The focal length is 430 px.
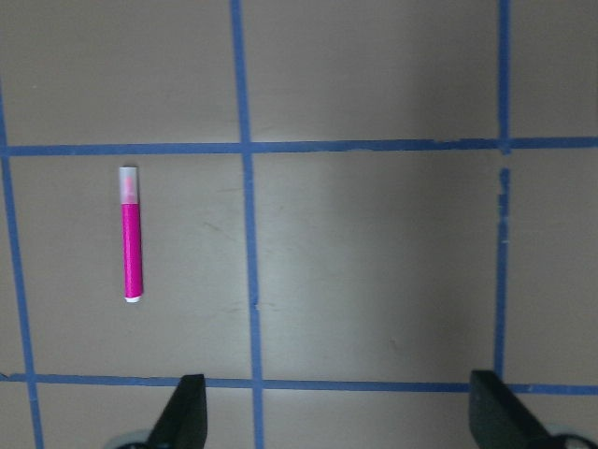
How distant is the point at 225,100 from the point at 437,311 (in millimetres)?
290

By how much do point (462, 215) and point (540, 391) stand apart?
0.649 ft

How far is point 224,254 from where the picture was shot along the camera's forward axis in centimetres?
43.1

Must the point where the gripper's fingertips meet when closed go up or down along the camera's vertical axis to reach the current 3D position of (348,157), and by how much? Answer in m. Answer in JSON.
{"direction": "up", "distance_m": 0.123}

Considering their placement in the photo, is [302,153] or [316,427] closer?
[302,153]

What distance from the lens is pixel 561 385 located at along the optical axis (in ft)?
1.421

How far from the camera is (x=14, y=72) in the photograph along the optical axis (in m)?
0.416

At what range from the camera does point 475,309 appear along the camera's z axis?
426mm

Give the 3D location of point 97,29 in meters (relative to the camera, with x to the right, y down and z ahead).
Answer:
(-0.192, -0.185, 0.406)

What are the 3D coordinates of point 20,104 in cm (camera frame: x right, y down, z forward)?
(-27.4, -11.9, 42.0)

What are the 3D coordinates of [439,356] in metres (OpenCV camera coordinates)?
(0.139, 0.131, 0.435)

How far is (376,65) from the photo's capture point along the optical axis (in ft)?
1.305

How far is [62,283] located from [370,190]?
1.073 ft

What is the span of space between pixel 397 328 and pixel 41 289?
36.7cm

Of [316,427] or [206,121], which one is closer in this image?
[206,121]

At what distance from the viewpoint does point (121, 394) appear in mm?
460

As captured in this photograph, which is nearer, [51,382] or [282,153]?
[282,153]

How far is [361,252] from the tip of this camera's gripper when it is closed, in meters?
0.270

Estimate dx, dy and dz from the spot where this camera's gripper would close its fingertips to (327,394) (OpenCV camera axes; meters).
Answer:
(0.014, 0.116, 0.287)

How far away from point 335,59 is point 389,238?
6.88 inches

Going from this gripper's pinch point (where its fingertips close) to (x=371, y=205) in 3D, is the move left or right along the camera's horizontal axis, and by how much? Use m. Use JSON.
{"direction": "right", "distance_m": 0.055}

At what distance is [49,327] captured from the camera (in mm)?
453

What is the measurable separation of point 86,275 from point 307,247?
8.98 inches

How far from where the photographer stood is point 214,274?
43.5 centimetres

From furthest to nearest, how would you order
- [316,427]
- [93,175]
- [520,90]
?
[316,427] > [93,175] > [520,90]

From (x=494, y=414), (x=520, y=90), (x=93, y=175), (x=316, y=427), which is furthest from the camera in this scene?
(x=316, y=427)

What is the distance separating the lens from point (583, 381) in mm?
431
